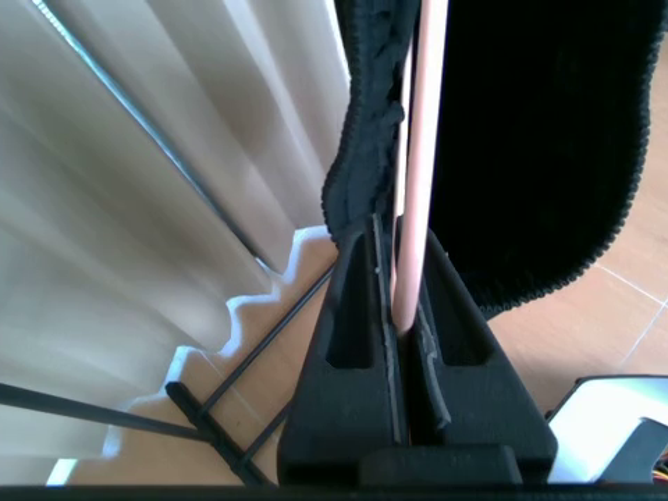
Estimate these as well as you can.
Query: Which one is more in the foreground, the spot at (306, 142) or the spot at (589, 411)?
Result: the spot at (589, 411)
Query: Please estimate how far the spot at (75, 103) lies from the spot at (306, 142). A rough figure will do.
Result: 54cm
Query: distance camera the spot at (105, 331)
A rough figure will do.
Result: 96cm
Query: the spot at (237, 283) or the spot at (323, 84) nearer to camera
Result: the spot at (323, 84)
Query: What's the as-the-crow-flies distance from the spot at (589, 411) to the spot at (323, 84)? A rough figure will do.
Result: 82cm
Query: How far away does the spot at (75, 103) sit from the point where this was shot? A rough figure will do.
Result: 65cm
